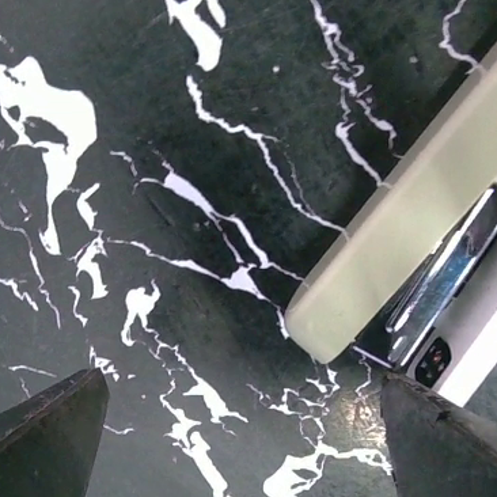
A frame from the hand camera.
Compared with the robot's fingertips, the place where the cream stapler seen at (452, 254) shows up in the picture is higher.
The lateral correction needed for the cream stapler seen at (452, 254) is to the right.
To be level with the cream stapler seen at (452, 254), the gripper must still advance 16 mm.
